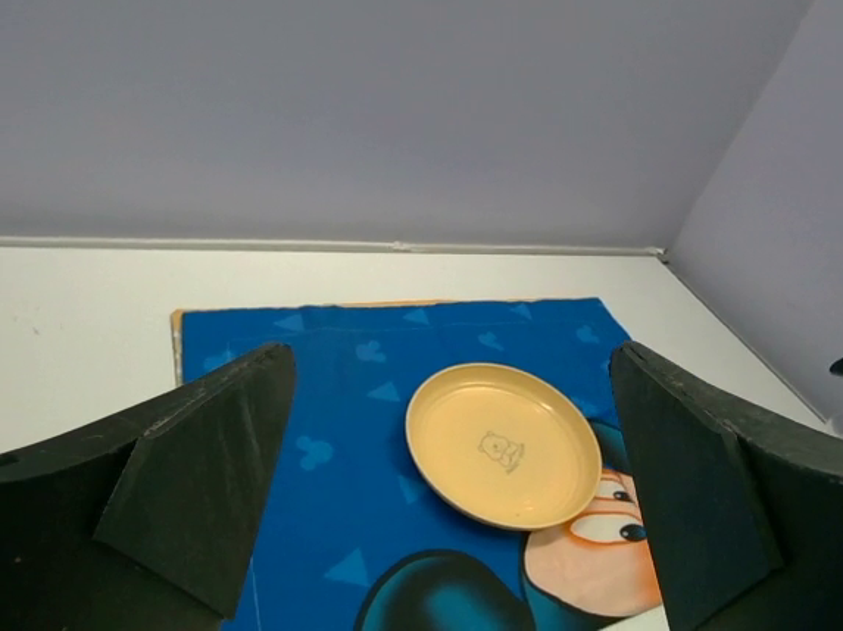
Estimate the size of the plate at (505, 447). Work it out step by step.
Physical size ≈ 19.8 cm
Opposite edges: (411, 400), (595, 492)
Size in pixels = √((595 - 411)² + (492 - 400)²) = 206 px
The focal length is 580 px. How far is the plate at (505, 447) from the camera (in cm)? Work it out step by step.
Depth = focal length × physical size / size in pixels = 580 × 19.8 / 206 = 55.7 cm
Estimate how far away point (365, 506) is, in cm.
48.4
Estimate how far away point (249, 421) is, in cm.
12.1
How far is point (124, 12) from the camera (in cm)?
54.7
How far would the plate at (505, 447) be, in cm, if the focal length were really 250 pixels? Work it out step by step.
Depth = focal length × physical size / size in pixels = 250 × 19.8 / 206 = 24.0 cm
